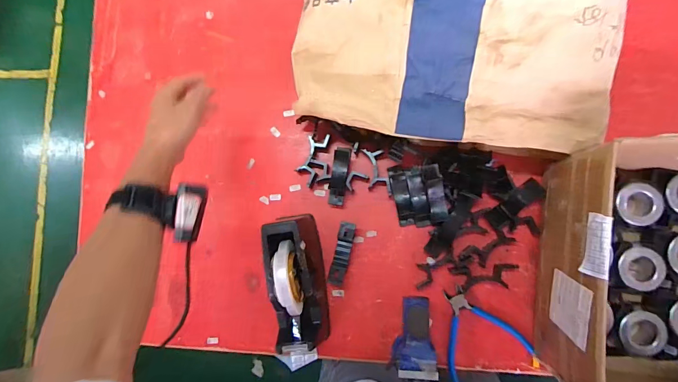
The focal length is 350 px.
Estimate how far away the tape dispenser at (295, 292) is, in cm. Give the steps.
Endpoints: (289, 217), (308, 351)
True size: about 21.0 cm
Size in pixels = sqrt((308 - 289)^2 + (351 - 217)^2) = 135 px
Depth = focal length * true size / size in pixels = 350 * 21.0 / 135 = 54.4 cm
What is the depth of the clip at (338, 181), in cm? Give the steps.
Endpoints: (342, 147), (336, 207)
True size: about 10.1 cm
Size in pixels = sqrt((342 - 336)^2 + (207 - 147)^2) = 60 px
Depth = focal length * true size / size in pixels = 350 * 10.1 / 60 = 58.9 cm
